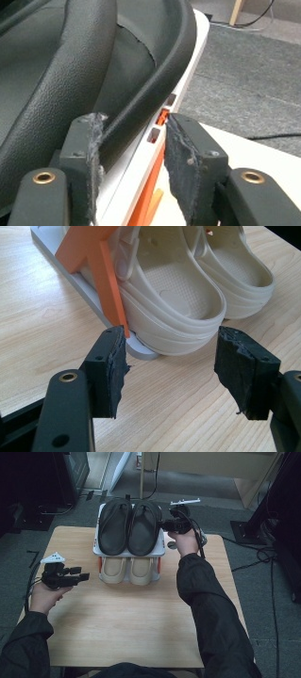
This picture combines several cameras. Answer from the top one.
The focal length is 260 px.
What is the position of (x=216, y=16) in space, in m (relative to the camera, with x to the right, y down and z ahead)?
(0.356, -0.531, 1.537)

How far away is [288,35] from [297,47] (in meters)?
0.085

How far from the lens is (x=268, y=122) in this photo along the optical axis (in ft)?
3.748

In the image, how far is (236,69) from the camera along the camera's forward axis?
130.7 cm

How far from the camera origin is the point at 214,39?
4.692 ft

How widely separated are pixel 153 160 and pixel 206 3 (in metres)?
1.643

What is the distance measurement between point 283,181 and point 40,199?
31.2 centimetres

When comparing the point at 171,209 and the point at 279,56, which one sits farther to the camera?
the point at 279,56

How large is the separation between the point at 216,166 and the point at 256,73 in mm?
1314

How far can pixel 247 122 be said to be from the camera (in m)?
1.142

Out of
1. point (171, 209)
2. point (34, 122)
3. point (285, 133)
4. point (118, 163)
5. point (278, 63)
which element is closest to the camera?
point (34, 122)

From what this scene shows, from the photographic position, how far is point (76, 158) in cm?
7.0

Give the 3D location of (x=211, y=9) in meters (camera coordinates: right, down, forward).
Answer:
(0.338, -0.587, 1.576)

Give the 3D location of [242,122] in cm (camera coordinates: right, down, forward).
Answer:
(36.7, 3.8, 114.1)

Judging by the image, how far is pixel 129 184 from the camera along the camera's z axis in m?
0.132

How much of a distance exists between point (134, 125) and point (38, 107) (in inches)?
2.02

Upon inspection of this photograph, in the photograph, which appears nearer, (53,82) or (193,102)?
(53,82)

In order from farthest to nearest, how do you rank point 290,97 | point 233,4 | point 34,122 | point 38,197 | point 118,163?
1. point 233,4
2. point 290,97
3. point 118,163
4. point 34,122
5. point 38,197

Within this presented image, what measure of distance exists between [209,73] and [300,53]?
0.446 m

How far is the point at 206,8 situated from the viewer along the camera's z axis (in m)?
1.587

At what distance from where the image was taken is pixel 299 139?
109.7 centimetres

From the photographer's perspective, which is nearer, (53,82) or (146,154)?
(53,82)

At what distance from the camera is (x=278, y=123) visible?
3.733 feet
